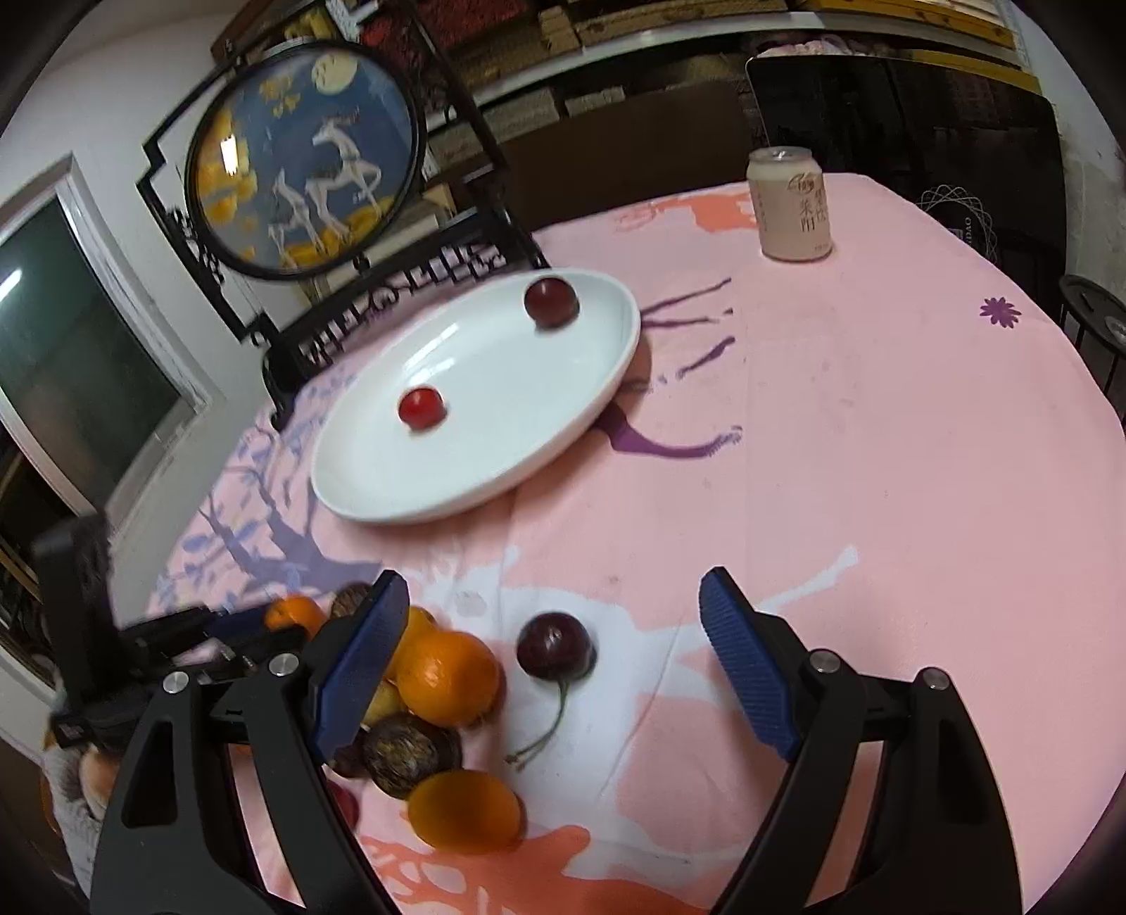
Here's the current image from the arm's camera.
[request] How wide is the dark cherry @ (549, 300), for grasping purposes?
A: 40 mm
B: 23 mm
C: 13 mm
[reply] A
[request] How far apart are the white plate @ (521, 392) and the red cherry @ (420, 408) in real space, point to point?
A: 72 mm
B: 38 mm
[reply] A
